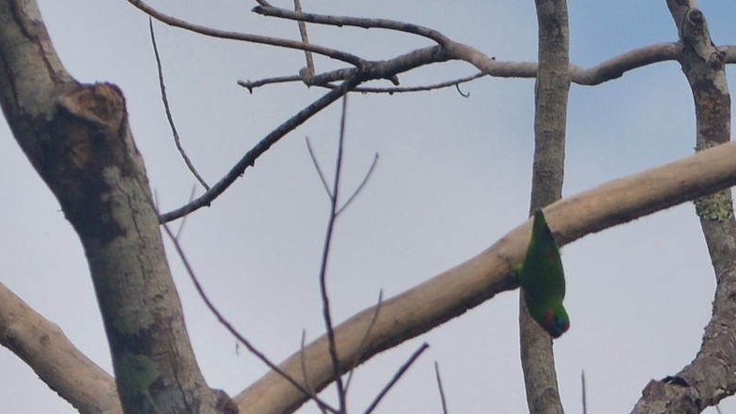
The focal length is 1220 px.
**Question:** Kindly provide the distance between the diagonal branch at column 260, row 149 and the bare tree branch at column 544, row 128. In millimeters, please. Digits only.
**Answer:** 343

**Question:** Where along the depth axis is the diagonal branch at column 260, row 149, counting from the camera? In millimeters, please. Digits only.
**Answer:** 1369

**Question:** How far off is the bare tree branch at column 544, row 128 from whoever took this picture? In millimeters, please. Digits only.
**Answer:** 1441

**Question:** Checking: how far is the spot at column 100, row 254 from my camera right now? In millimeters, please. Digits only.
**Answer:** 1004

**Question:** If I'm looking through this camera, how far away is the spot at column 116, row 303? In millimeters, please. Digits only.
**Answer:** 1008

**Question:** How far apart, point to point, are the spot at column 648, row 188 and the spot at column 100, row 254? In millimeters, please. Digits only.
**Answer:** 482

